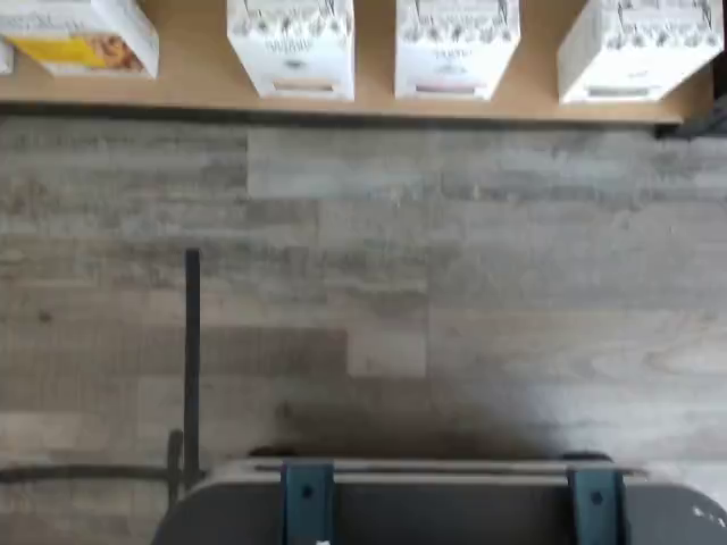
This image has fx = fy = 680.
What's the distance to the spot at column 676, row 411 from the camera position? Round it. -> approx. 90 cm
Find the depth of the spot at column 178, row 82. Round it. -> approx. 86 cm
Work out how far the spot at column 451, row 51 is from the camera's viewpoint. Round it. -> approx. 70 cm
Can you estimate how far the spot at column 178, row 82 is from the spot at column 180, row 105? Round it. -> approx. 3 cm
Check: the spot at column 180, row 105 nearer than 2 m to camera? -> yes
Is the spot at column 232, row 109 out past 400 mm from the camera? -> yes
